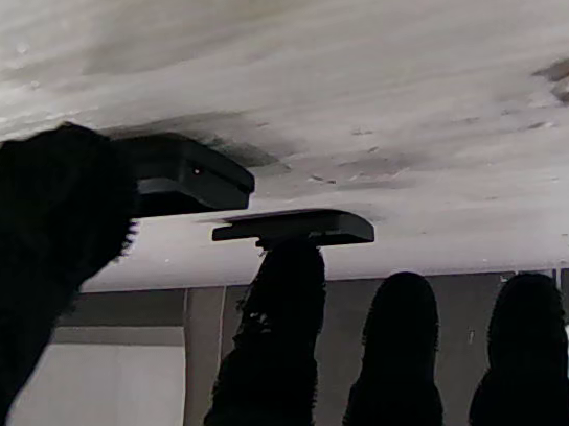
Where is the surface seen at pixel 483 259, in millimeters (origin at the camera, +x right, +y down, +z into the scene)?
(129, 30, 359)

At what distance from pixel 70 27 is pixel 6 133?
0.180 feet

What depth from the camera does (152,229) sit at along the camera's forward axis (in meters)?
0.245

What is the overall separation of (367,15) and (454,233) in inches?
7.67

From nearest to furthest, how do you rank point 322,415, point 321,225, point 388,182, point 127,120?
1. point 127,120
2. point 388,182
3. point 321,225
4. point 322,415

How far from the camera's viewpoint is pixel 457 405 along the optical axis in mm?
534

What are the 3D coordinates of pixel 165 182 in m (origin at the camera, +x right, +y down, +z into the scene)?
(-0.026, -0.007, 0.130)

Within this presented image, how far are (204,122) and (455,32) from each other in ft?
0.192

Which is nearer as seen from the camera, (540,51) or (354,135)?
(540,51)

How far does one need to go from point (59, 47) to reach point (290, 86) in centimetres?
3.7

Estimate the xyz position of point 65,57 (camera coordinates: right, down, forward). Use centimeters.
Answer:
(-3.4, -2.5, 9.3)

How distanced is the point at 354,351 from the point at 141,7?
20.96 inches

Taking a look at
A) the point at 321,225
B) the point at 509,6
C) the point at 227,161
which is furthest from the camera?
the point at 321,225

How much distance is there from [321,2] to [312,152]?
2.60 inches

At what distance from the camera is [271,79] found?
0.324 ft

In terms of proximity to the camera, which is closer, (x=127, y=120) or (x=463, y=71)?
(x=463, y=71)

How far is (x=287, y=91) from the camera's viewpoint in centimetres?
10.4

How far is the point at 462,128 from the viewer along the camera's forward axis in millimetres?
122

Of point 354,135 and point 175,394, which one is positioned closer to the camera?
point 354,135

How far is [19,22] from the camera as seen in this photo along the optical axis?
3.25 inches

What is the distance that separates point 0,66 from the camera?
3.84 inches

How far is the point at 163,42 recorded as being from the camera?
0.087m

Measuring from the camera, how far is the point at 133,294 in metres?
0.751
